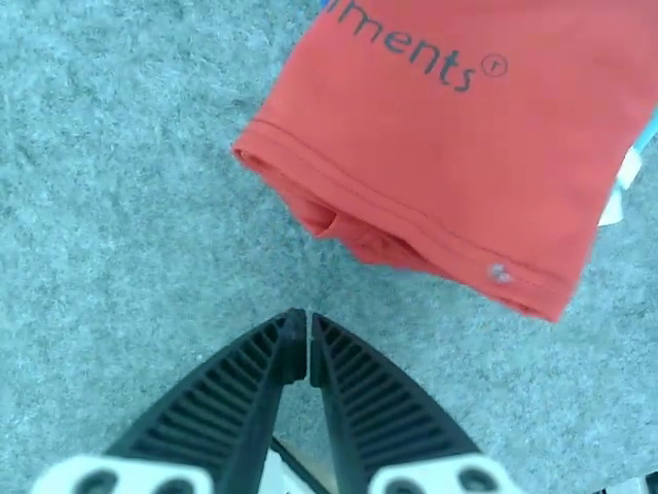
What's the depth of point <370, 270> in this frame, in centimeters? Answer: 26 centimeters
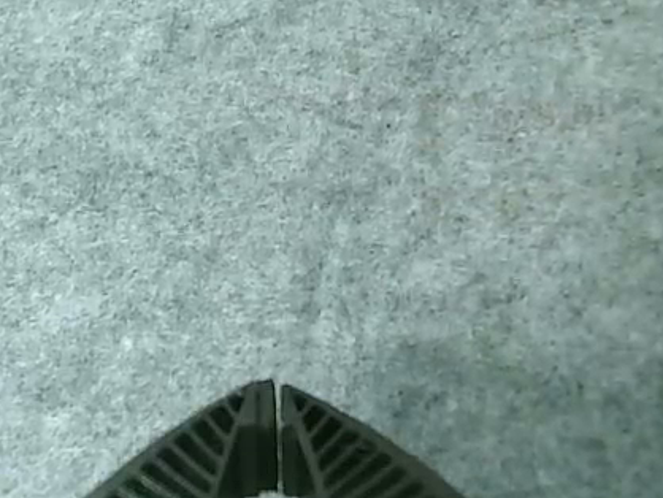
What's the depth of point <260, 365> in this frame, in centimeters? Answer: 17 centimeters
